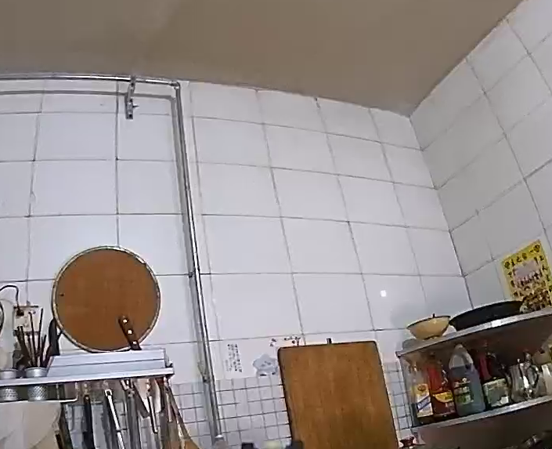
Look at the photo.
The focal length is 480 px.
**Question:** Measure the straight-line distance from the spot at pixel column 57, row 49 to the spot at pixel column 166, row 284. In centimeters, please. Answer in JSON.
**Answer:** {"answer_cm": 111.1}

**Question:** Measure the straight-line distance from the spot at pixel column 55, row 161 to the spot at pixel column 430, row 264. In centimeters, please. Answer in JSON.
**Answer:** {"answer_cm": 168.5}

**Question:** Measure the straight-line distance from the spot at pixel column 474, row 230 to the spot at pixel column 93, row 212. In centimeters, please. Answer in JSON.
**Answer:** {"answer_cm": 169.9}

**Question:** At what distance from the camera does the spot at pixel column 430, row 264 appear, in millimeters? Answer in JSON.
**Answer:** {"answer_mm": 2192}

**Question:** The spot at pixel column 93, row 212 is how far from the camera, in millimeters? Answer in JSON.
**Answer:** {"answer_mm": 1664}

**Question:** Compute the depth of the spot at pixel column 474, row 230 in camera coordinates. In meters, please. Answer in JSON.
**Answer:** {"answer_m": 2.204}

